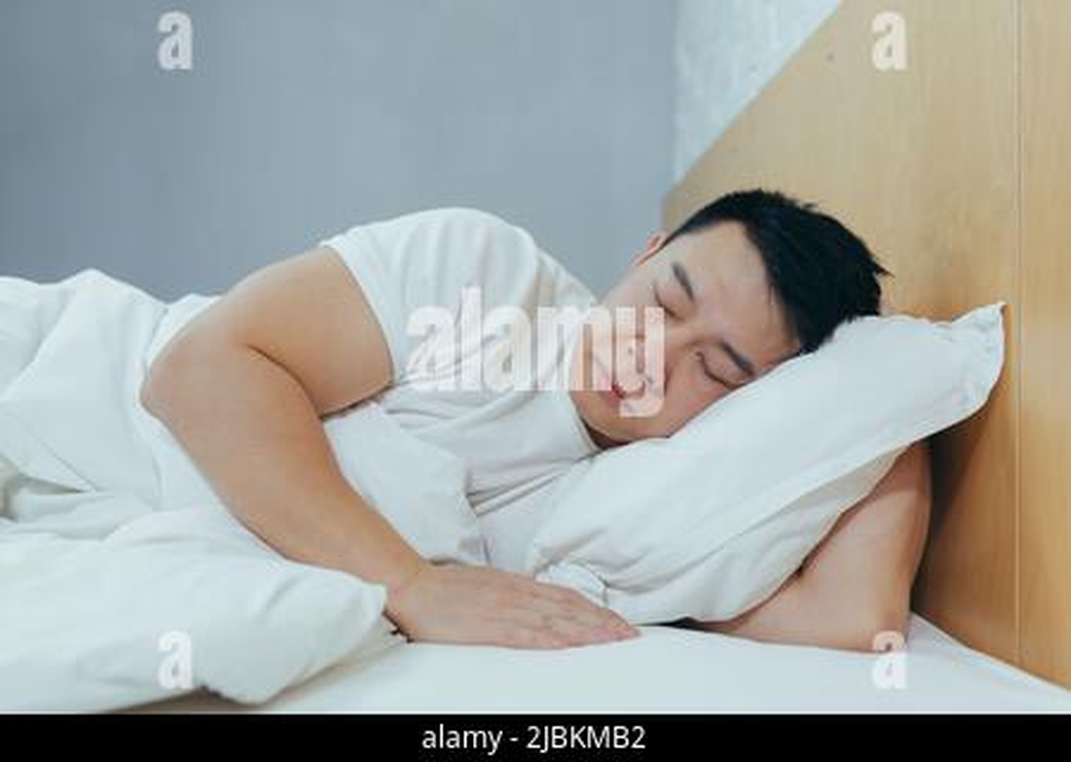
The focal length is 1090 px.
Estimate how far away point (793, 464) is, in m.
0.851
